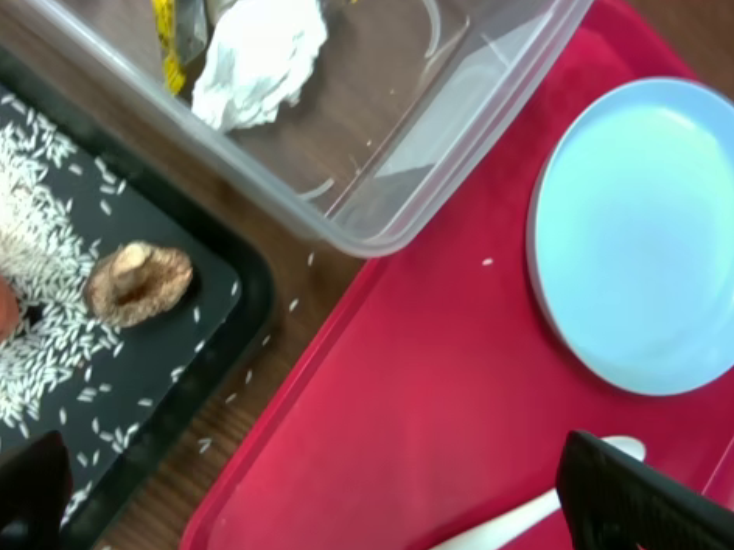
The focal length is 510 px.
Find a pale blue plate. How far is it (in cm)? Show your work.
Location: (657, 246)
Opposite edges: (658, 80), (658, 393)
Span in pixels = 393 − 80 = 313 px
True span ≈ 18.8 cm
Depth = focal length × true span / span in pixels = 510 × 18.8 / 313 = 30.6 cm
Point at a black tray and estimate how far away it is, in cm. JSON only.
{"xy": [156, 216], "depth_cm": 24.1}
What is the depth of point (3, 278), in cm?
22.5
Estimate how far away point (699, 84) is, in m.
0.301
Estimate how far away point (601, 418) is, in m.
0.309
